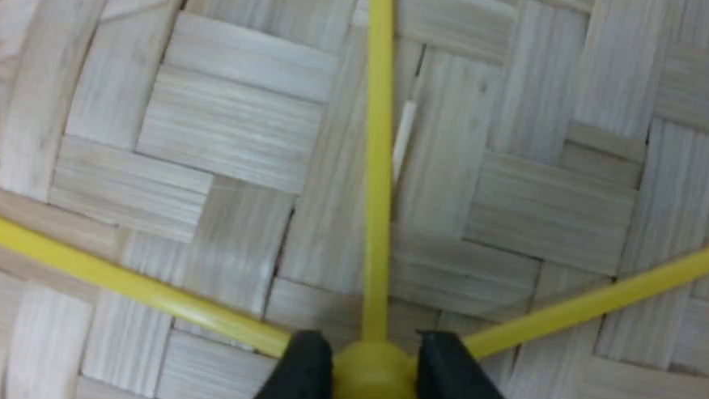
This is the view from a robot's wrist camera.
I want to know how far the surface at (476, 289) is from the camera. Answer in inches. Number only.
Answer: 5.0
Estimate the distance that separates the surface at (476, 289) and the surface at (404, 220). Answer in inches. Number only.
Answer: 0.7
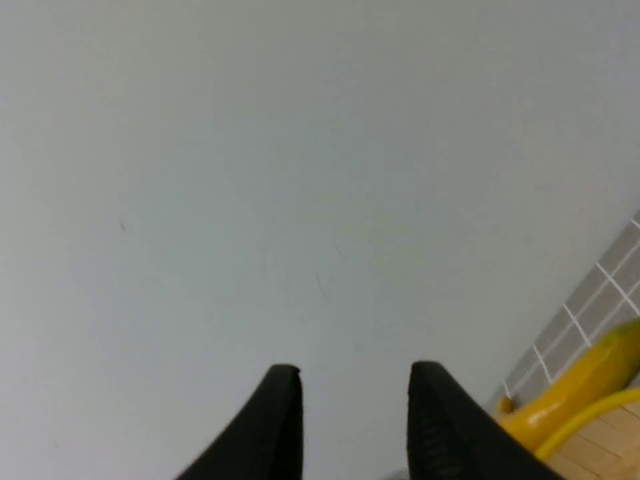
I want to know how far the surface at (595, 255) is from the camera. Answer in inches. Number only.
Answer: 21.0
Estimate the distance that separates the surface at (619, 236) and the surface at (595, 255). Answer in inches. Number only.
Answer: 1.0
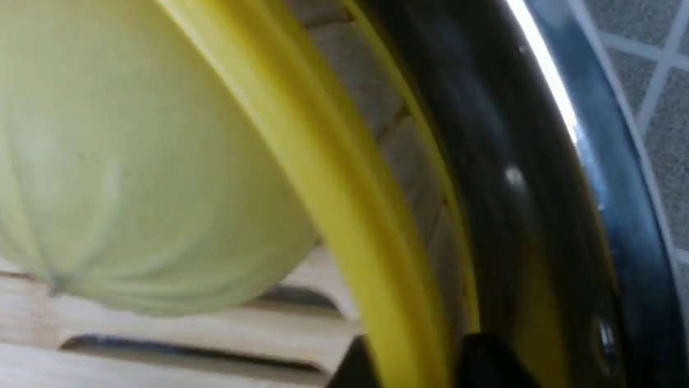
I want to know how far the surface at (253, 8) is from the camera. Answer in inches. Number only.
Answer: 3.0
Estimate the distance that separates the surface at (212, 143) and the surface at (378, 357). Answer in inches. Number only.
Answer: 1.4
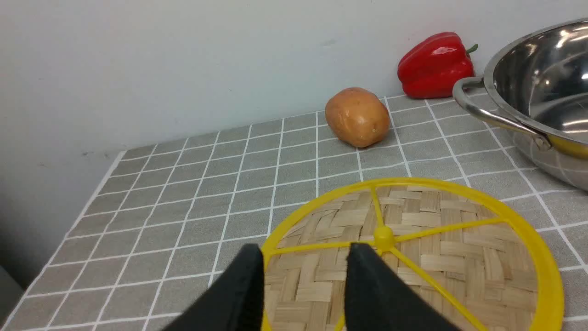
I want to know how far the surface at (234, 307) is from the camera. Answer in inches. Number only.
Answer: 3.2
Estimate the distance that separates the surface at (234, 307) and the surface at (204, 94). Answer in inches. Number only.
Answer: 20.5
